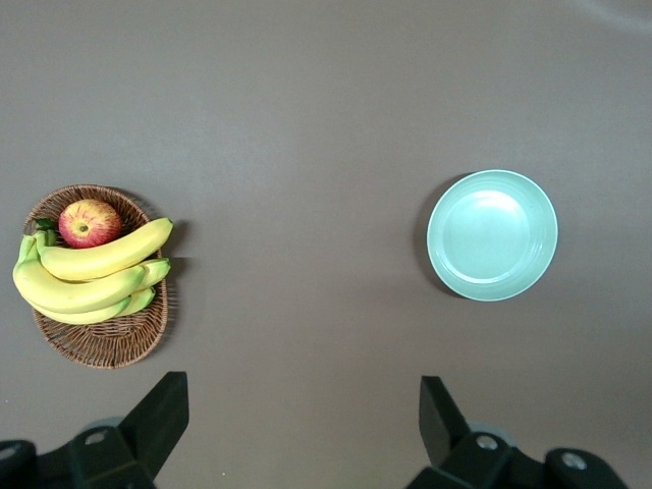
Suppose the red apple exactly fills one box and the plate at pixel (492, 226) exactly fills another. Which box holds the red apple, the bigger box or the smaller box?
The smaller box.
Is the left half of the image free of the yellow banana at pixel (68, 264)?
No.
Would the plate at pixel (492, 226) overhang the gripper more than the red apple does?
Yes.
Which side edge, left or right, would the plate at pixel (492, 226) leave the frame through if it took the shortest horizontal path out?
Right.
